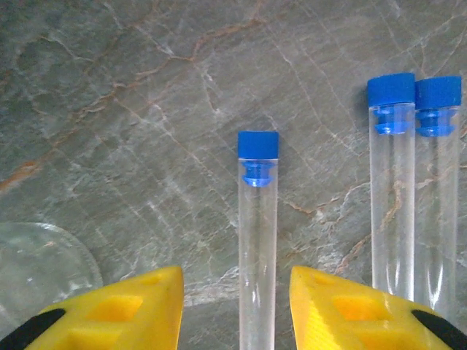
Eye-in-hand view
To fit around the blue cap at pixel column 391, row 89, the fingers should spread 1.0 centimeters.
